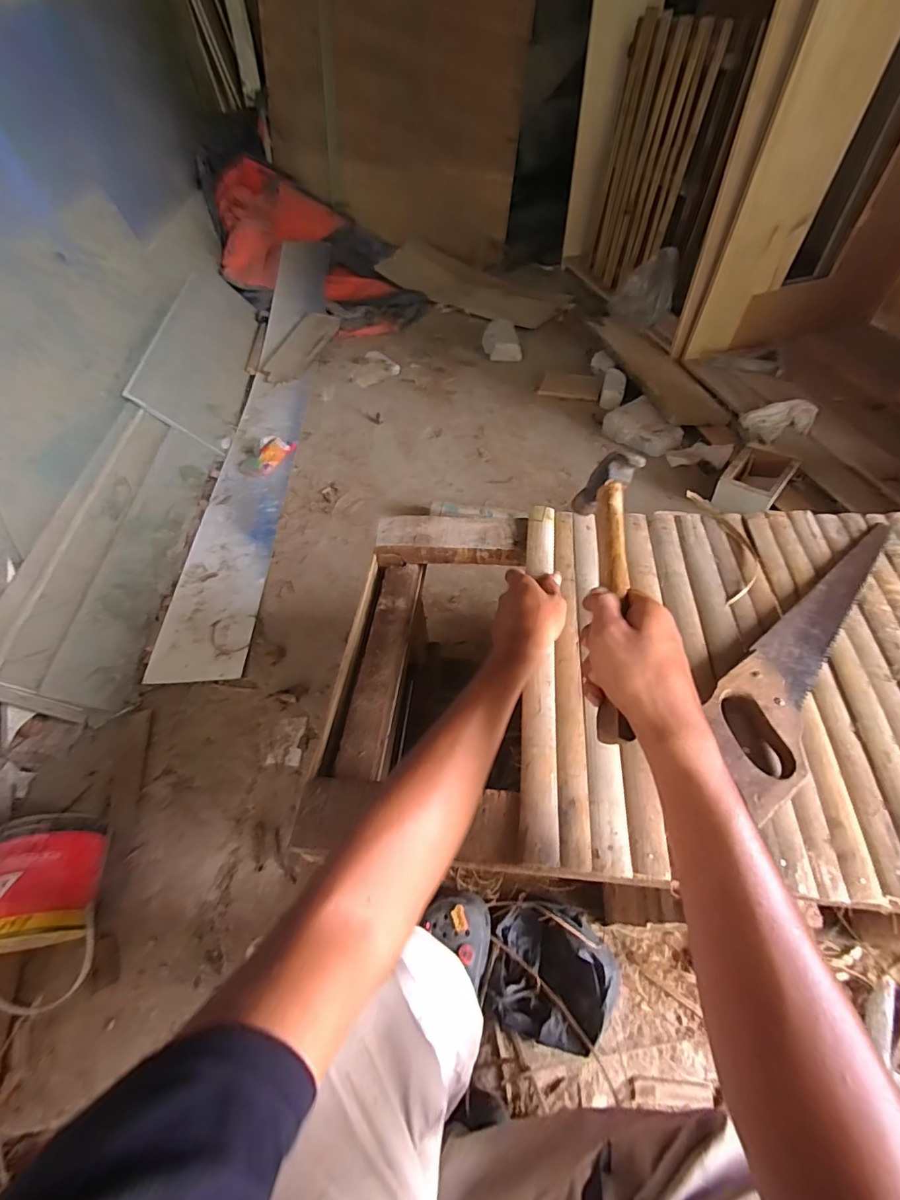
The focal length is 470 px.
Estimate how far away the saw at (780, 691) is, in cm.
45.8
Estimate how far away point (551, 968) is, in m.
0.616
